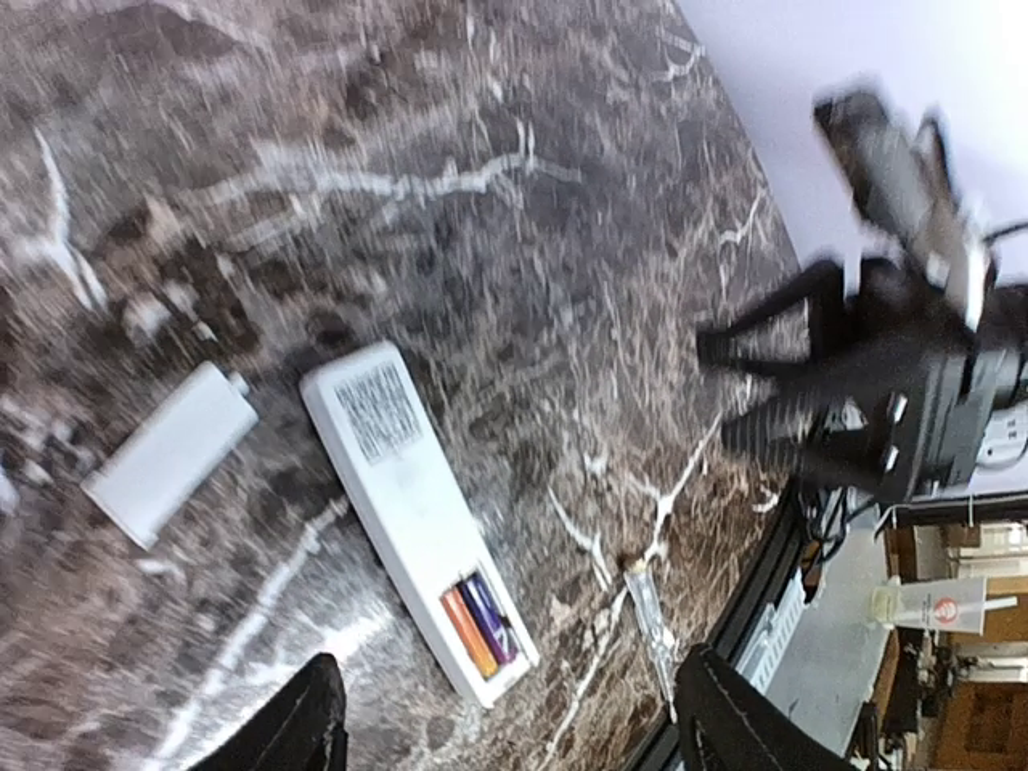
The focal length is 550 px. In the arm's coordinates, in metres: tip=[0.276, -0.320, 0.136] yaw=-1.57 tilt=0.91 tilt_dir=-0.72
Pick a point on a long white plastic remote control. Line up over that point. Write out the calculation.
Long white plastic remote control: pixel (362, 400)
Going straight down, the gripper lands at: (300, 595)
Gap right in the image ≈ 0.013 m
Gap up in the image ≈ 0.069 m
Image right, in the arm's axes = (cos(yaw), sin(yaw)) = (cos(-1.57), sin(-1.57)) = (0.001, -1.000)
Image up, in the arm's axes = (-sin(yaw), cos(yaw)) = (1.000, 0.001)
Move = gap right · image right + gap up · image up = 0.013 · (0.001, -1.000) + 0.069 · (1.000, 0.001) = (0.069, -0.013) m
Target = tip + move = (0.276, -0.320) + (0.069, -0.013) = (0.345, -0.333) m
Length of the move = √(0.069² + (-0.013)²) = 0.070 m
Already lined up (within 0.02 m)? 0.070 ≥ 0.02, so no
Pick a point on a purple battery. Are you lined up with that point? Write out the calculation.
Purple battery: pixel (476, 595)
Going straight down, the gripper lands at: (300, 595)
Gap right in the image ≈ 0.064 m
Gap up in the image ≈ -0.001 m
Image right, in the arm's axes = (cos(yaw), sin(yaw)) = (cos(-1.57), sin(-1.57)) = (0.001, -1.000)
Image up, in the arm's axes = (-sin(yaw), cos(yaw)) = (1.000, 0.001)
Move = gap right · image right + gap up · image up = 0.064 · (0.001, -1.000) + (-0.001) · (1.000, 0.001) = (-0.001, -0.064) m
Target = tip + move = (0.276, -0.320) + (-0.001, -0.064) = (0.275, -0.384) m
Length of the move = √((-0.001)² + (-0.064)²) = 0.064 m
Lined up (within 0.02 m)? 0.064 ≥ 0.02, so no
